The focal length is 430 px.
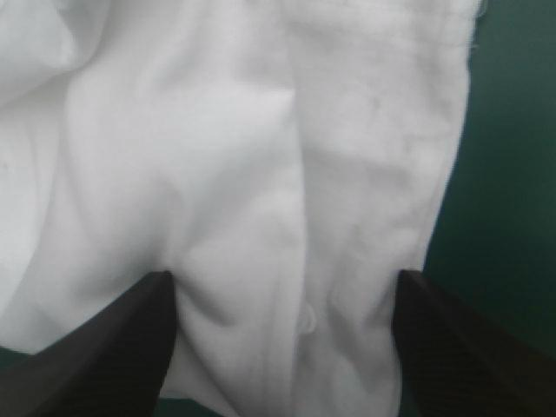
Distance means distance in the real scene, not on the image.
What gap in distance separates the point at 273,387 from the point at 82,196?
0.07 metres

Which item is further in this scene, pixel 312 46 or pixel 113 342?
pixel 312 46

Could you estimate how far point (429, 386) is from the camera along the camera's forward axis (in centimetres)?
9.9

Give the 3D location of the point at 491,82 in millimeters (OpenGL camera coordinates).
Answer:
(54, 27, -109)

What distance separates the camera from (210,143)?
109 millimetres

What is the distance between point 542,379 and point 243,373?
2.96 inches

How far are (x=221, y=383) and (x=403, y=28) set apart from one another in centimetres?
10.9

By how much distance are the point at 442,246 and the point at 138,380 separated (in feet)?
0.27

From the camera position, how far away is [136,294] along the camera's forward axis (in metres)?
0.10

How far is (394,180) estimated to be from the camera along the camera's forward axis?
116 mm

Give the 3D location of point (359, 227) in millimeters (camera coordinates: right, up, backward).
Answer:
(23, -11, -119)

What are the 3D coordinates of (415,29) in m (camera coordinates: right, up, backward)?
(0.036, 0.042, -0.113)

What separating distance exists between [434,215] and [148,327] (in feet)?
0.26

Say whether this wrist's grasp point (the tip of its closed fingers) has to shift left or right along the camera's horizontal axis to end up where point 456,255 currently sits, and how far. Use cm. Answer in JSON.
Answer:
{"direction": "right", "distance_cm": 4.7}

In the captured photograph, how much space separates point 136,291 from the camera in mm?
104

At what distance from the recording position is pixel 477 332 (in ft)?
0.28

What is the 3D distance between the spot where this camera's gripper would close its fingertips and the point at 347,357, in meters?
0.03

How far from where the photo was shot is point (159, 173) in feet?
0.36

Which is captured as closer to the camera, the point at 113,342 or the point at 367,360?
the point at 113,342

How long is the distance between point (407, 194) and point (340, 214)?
0.061 ft

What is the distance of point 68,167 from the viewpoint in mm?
113

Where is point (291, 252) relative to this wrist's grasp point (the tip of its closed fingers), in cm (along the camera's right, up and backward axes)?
(0.3, 1.5, 0.6)

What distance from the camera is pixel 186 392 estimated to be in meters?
0.13
